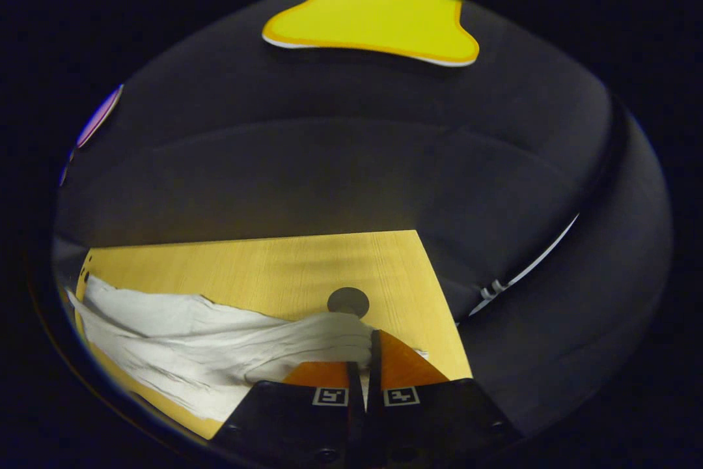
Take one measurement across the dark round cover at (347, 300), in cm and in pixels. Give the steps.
Actual span ≈ 5.8 cm
Edges: (328, 296), (369, 305)
Span in pixels = √((369 - 328)² + (305 - 296)²) = 42 px
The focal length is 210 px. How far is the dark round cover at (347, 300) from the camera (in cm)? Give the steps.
Depth = focal length × actual span / span in pixels = 210 × 5.8 / 42 = 29.0 cm
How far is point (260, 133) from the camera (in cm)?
14.9
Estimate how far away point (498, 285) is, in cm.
41.2
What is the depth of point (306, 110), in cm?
13.7
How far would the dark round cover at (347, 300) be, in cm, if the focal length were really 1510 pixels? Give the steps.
Depth = focal length × actual span / span in pixels = 1510 × 5.8 / 42 = 208.5 cm
